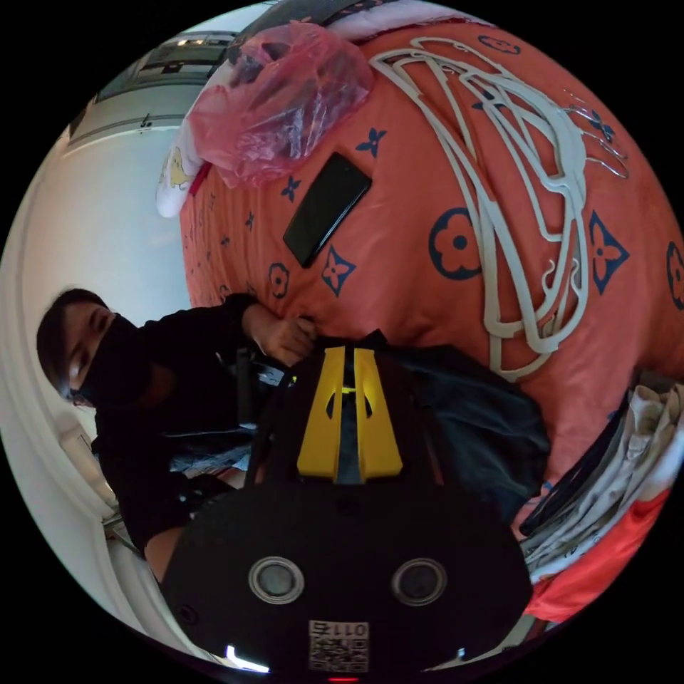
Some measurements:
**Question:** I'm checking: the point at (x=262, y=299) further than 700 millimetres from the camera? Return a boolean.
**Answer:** False

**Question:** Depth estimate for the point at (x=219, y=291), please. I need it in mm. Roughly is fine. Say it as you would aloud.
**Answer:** Six hundred eighty-nine millimetres

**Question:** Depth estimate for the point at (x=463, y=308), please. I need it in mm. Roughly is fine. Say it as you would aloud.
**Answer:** Two hundred twenty-two millimetres

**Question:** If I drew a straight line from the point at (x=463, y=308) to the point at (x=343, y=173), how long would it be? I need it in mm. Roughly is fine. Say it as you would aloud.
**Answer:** Two hundred seventy-five millimetres

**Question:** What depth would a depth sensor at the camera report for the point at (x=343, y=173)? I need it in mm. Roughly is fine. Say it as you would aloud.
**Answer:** Two hundred forty-seven millimetres

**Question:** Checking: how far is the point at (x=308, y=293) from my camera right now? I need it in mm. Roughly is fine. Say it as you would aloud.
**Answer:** Three hundred ninety-eight millimetres

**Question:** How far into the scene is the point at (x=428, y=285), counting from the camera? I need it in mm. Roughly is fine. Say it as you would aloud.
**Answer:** Two hundred forty-two millimetres

